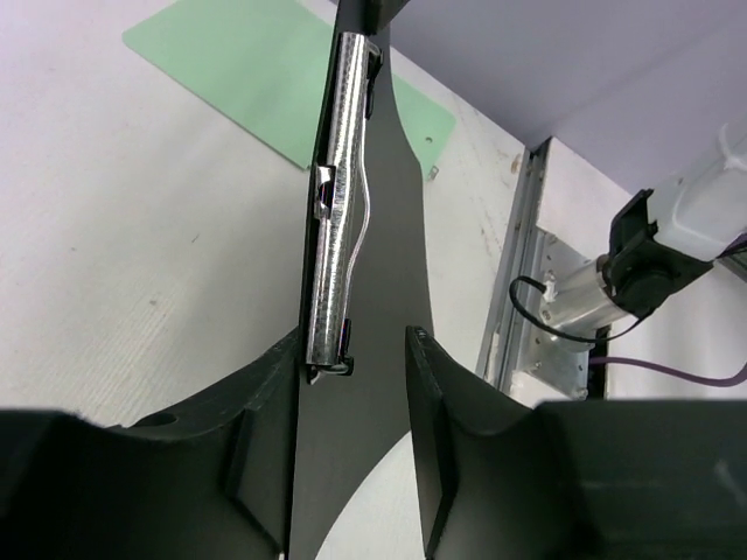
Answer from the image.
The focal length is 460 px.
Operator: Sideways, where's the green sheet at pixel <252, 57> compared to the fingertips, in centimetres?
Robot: Left by 12.3 centimetres.
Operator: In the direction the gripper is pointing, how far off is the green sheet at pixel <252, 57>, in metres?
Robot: Approx. 0.399 metres.
